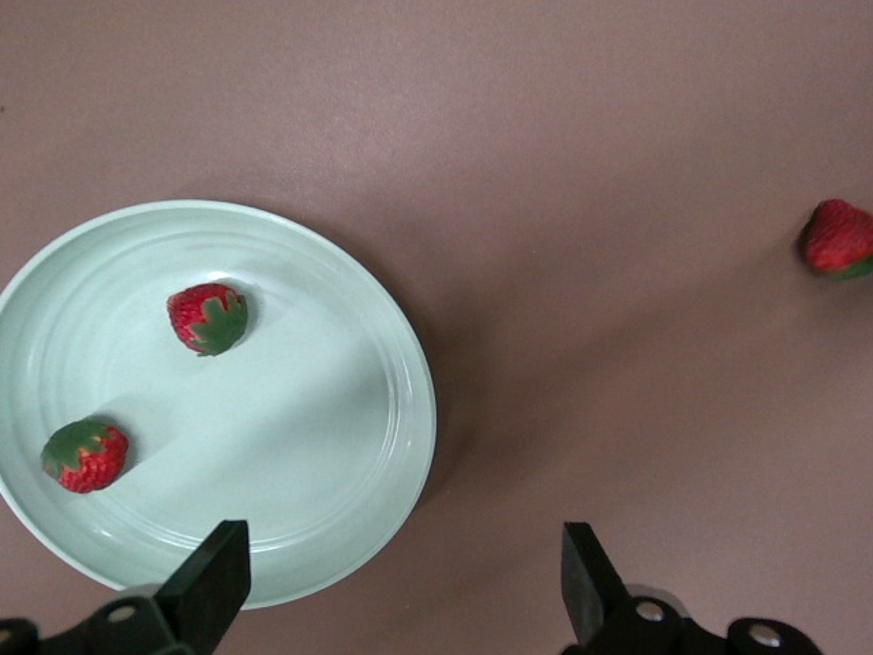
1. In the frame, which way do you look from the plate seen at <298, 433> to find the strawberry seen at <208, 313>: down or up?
up
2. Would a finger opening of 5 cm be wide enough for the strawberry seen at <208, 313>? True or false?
true
